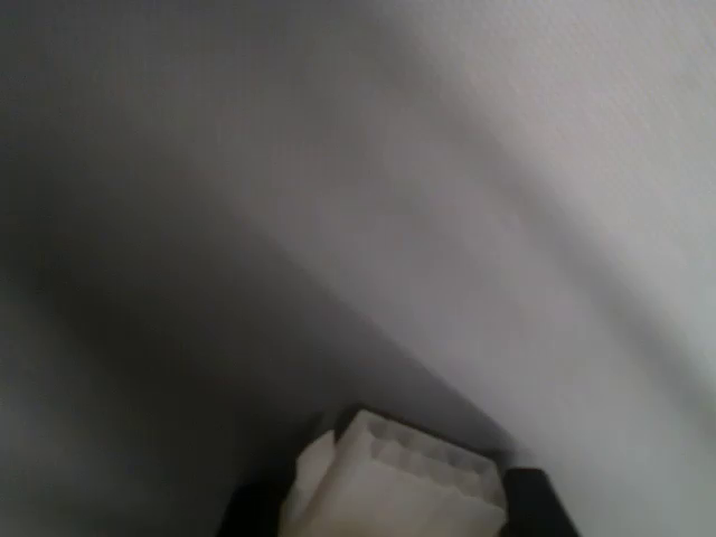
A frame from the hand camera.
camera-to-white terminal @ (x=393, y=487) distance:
4.4 inches
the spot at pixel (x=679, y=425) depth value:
4.6 inches
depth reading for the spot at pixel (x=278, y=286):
3.9 inches
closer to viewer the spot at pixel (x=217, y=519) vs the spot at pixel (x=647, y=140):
The spot at pixel (x=647, y=140)
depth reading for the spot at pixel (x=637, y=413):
4.6 inches
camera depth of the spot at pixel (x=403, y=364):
4.3 inches
